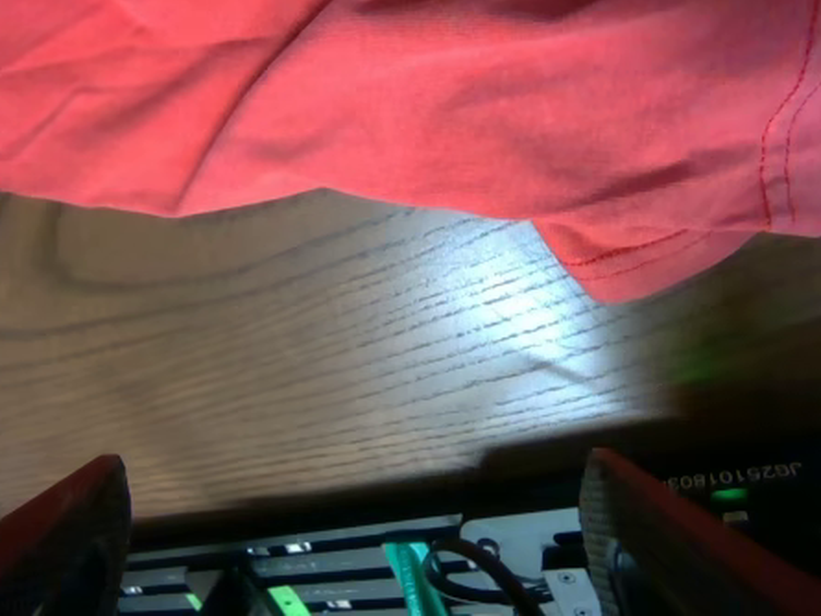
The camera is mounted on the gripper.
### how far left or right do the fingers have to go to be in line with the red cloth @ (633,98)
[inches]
right: 3.2 inches

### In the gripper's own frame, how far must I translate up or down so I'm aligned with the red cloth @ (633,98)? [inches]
up: 1.9 inches

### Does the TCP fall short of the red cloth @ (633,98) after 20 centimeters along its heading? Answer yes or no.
no

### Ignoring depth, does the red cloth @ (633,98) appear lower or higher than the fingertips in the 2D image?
higher

